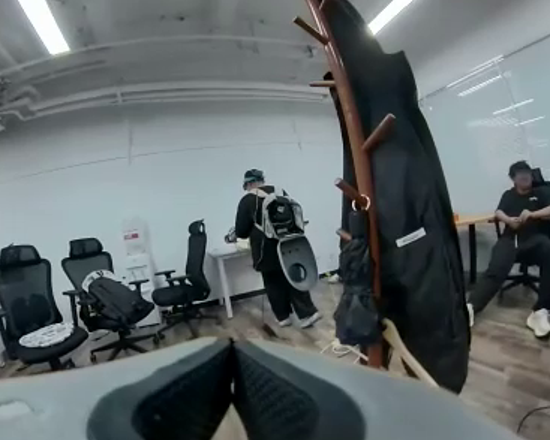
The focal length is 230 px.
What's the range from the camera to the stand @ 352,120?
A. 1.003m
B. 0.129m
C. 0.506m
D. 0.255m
C. 0.506m
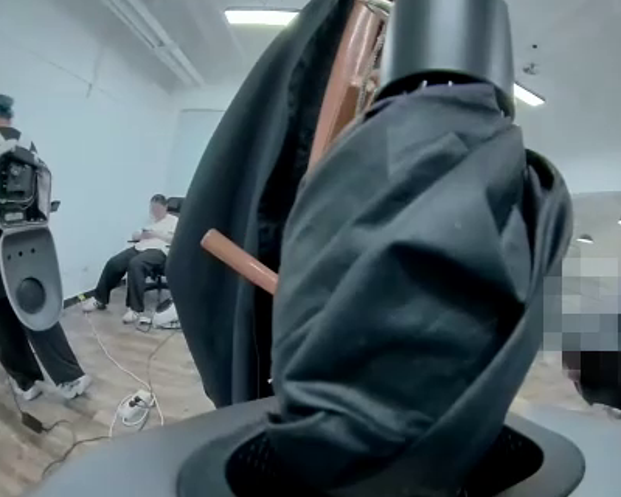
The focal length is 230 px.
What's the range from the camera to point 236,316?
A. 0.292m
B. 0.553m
A. 0.292m
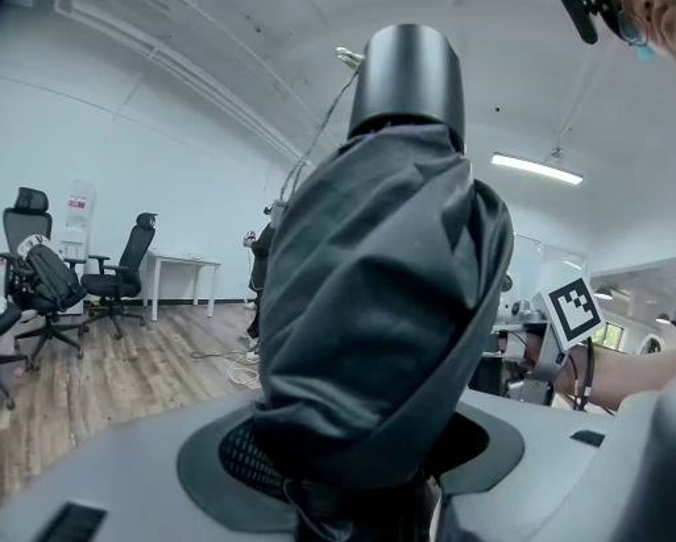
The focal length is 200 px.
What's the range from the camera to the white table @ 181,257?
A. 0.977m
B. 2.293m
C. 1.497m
B. 2.293m
